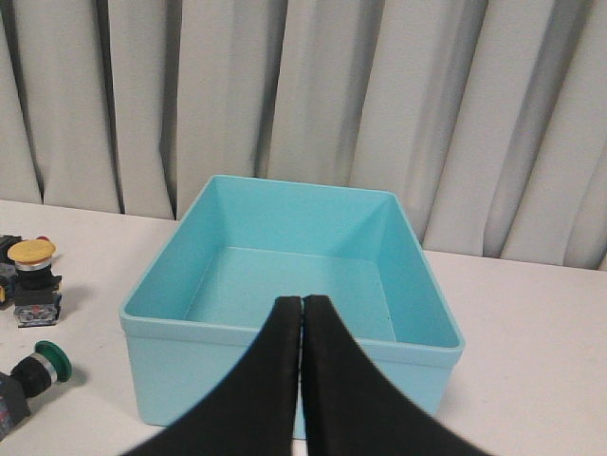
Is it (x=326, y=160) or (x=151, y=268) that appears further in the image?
(x=326, y=160)

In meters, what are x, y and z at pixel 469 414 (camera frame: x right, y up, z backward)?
(0.148, -0.173, -0.414)

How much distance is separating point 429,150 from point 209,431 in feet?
2.02

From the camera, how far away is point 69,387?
1.301 ft

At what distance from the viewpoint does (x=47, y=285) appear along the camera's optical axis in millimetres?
457

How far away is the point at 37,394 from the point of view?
0.37 metres

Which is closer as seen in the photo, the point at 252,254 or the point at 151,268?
the point at 151,268

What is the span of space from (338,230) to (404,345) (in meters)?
0.31

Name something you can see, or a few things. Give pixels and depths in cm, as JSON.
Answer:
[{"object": "box", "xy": [190, 371], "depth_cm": 34.7}]

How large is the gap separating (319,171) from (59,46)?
360mm

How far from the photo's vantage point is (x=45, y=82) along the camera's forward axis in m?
0.59

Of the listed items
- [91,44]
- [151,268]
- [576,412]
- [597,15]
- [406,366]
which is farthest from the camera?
[91,44]

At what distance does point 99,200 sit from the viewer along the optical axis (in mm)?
684

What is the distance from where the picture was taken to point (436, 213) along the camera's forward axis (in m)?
0.66

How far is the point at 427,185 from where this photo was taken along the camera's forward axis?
2.176ft

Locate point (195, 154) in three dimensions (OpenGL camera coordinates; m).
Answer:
(-0.142, 0.085, -0.633)

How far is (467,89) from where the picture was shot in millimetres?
585

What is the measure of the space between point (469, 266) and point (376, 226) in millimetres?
150
